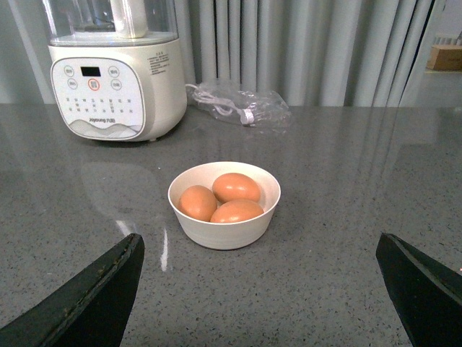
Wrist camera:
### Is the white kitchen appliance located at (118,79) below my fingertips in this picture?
No.

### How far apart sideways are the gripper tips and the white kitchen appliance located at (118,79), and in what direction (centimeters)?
18.2cm to the left or so.

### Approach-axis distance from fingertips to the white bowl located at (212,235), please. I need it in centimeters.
13.3cm ahead.

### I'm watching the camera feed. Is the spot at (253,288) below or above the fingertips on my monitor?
The spot at (253,288) appears below the fingertips in the frame.

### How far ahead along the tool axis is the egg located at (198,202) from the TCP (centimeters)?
16.9cm ahead.

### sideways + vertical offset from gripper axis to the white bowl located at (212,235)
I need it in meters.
Go 0.027m to the left and 0.115m down.

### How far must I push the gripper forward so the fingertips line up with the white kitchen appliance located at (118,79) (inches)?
Around 14.8in forward.

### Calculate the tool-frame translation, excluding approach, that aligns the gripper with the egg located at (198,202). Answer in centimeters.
Move the gripper 4.3cm to the left and 10.2cm down.

